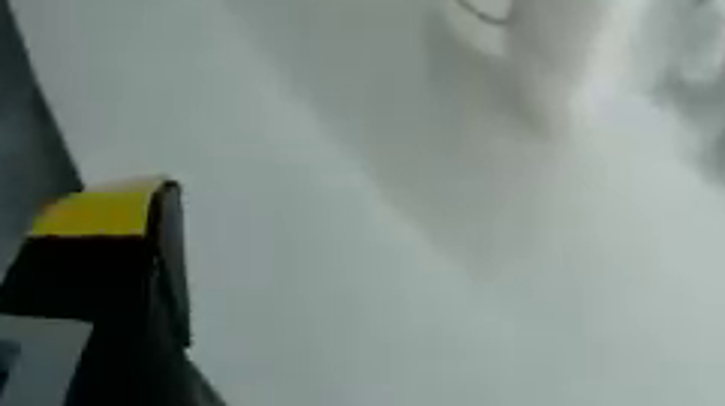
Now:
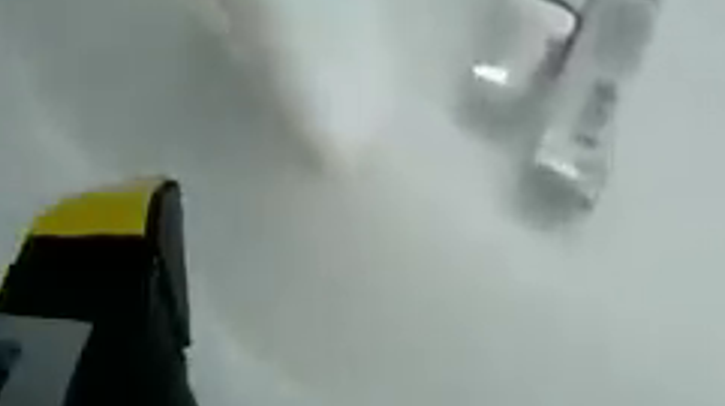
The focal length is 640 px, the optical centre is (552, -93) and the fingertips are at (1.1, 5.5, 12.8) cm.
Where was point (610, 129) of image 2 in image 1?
out of view
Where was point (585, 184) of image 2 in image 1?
out of view
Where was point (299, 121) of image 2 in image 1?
[541, 78]
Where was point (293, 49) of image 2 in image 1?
[598, 20]
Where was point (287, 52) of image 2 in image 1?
[590, 21]
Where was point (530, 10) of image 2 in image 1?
out of view
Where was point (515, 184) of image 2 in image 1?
[706, 146]
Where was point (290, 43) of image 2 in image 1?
[600, 15]
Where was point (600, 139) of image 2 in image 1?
out of view
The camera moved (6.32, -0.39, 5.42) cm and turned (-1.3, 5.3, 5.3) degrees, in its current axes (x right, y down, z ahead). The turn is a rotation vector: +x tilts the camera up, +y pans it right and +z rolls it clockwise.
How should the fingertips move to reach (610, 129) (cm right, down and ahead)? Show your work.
In image 1: out of view, so can't triangulate
Depth by eye ≈ 20.1 cm
Right of the camera ≈ 1.9 cm
Down from the camera ≈ 7.3 cm
From the fingertips = (right, down, depth) - fingertips = (1.9, 7.3, 20.1) - (1.1, 5.5, 12.8) = (0.8, 1.8, 7.3) cm
Would the fingertips close on that exact spot? no
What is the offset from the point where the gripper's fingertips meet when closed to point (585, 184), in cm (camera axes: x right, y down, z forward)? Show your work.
In image 1: out of view, so can't triangulate
Depth by eye ≈ 19.1 cm
Right of the camera ≈ 1.1 cm
Down from the camera ≈ 8.9 cm
From the fingertips = (right, down, depth) - fingertips = (1.1, 8.9, 19.1) - (1.1, 5.5, 12.8) = (0.0, 3.4, 6.3) cm
Would the fingertips close on that exact spot? no
